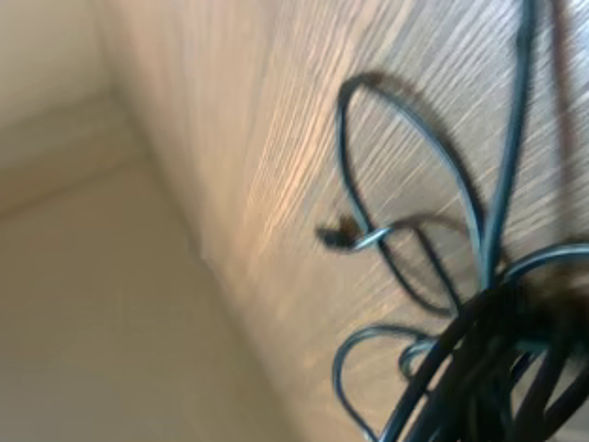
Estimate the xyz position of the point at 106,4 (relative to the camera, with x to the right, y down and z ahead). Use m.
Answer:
(-0.178, -0.204, 0.597)

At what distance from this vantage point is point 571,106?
12.4cm

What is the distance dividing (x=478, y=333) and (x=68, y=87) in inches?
31.00

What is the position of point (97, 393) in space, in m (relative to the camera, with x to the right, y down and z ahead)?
(-0.254, 0.223, 0.776)

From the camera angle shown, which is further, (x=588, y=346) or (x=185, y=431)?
(x=185, y=431)

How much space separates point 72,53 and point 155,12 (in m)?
0.387

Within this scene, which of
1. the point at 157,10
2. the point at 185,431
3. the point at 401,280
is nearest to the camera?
the point at 401,280

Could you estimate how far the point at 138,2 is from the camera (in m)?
0.458

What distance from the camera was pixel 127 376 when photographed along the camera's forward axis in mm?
784

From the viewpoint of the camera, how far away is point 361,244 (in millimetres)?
253

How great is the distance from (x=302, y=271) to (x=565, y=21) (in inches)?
10.46

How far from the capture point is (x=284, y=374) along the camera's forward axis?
0.632m

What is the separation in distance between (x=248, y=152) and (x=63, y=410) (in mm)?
561

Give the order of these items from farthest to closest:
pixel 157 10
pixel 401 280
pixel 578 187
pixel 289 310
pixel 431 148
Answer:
pixel 289 310 → pixel 157 10 → pixel 401 280 → pixel 431 148 → pixel 578 187

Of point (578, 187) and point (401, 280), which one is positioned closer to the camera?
point (578, 187)

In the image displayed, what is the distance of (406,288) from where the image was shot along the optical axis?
0.771 feet

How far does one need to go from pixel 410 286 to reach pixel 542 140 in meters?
0.108

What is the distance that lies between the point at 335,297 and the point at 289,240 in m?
0.052

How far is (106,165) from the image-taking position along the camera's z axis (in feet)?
2.774

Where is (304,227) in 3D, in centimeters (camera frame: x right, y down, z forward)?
(0.6, 0.4, 32.6)

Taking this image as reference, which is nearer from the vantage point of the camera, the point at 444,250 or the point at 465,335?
the point at 465,335

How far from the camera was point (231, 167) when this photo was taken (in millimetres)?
425

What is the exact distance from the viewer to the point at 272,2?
23.9 centimetres
